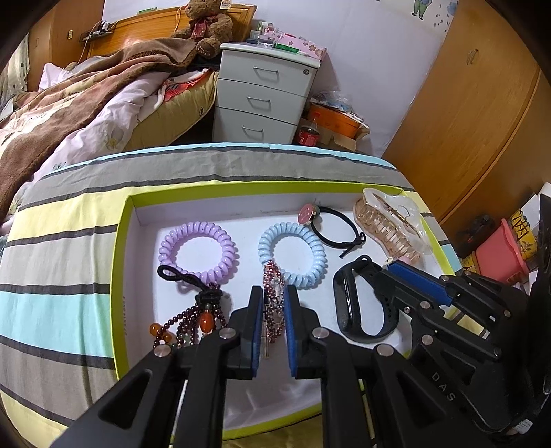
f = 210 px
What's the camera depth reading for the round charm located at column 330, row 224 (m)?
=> 0.191
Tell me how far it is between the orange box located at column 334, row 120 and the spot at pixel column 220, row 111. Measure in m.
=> 0.580
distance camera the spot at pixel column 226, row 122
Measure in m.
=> 0.856
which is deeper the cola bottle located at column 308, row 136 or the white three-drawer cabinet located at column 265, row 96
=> cola bottle
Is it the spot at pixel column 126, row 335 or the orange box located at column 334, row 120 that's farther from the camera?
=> orange box located at column 334, row 120
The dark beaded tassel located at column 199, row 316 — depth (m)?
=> 0.109
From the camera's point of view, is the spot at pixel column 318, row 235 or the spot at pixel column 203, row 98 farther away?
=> spot at pixel column 203, row 98
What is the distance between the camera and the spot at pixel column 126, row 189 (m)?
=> 0.161
